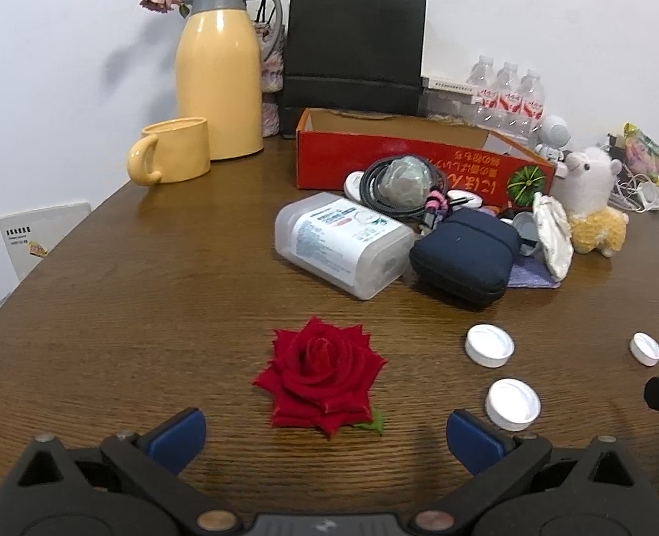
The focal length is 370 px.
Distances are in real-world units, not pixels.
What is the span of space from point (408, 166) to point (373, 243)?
163 millimetres

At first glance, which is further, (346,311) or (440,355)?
(346,311)

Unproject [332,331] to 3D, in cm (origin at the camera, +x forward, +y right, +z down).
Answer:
(16.9, 0.2, 2.9)

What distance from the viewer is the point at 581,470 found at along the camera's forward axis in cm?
6.3

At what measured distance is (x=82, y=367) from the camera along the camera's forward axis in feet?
0.61

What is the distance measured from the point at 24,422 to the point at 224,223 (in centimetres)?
25.5

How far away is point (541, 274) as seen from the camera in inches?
11.50

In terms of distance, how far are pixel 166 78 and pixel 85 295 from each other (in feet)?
2.25

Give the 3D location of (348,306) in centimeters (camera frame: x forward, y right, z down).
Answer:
(24.7, 1.3, 2.6)

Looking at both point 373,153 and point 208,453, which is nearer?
point 208,453

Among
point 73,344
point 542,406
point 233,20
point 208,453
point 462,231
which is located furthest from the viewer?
point 233,20

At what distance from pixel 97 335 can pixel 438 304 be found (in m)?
0.24

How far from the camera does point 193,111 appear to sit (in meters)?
0.51

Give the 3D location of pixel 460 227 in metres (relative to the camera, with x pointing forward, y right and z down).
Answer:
(0.284, 0.104, -0.035)

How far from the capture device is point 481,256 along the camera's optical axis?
0.822 ft

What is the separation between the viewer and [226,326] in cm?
22.4

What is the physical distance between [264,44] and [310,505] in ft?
2.32

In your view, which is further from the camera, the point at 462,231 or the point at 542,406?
the point at 462,231

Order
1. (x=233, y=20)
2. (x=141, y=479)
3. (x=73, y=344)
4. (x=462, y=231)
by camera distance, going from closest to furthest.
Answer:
(x=141, y=479) → (x=73, y=344) → (x=462, y=231) → (x=233, y=20)

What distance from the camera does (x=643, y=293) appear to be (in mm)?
298

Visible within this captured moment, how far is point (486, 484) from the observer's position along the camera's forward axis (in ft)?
0.22

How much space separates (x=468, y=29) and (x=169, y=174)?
0.70 m

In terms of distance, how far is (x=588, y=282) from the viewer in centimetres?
30.1
